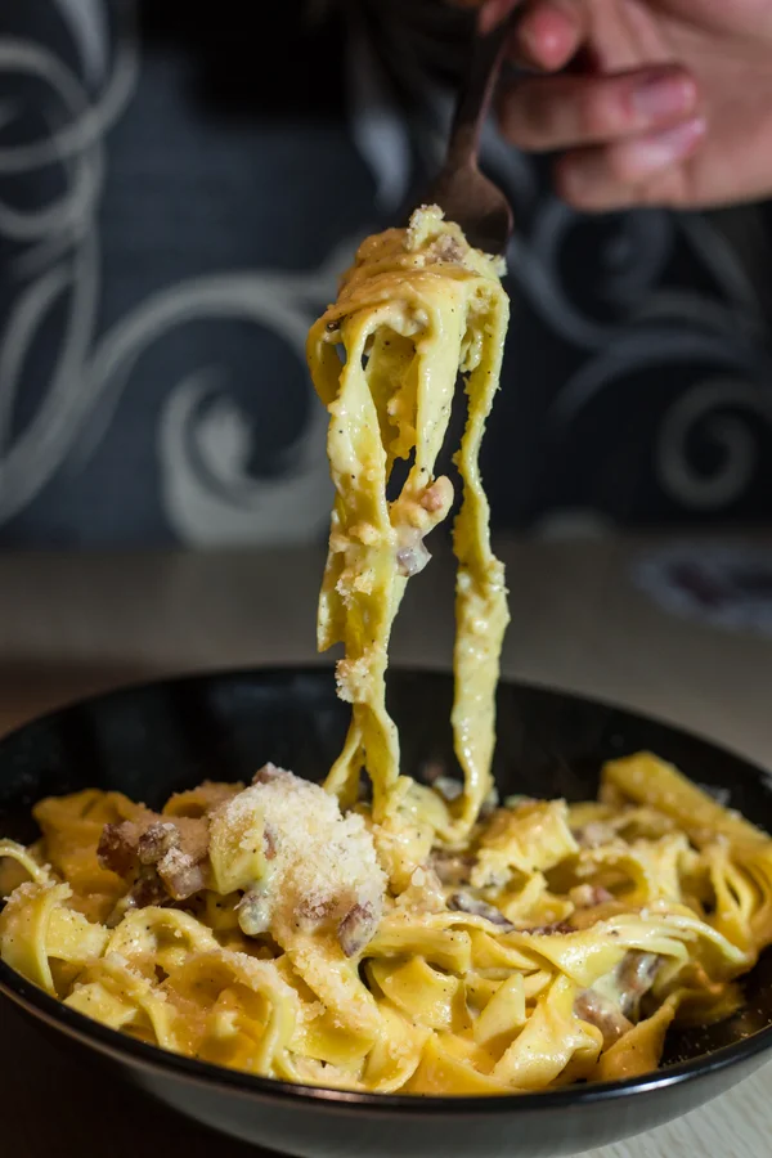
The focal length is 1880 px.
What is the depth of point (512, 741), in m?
0.611
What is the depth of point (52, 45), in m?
0.803
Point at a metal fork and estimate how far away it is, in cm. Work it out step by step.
Location: (463, 155)
Opposite edges: (471, 242), (481, 36)
Apparent span = sqrt((481 - 471)**2 + (242 - 36)**2) = 206 px
Actual span ~ 6.5 cm
Depth = focal length * actual span / apparent span = 1880 * 6.5 / 206 = 59.3 cm
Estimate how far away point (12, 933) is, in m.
0.477
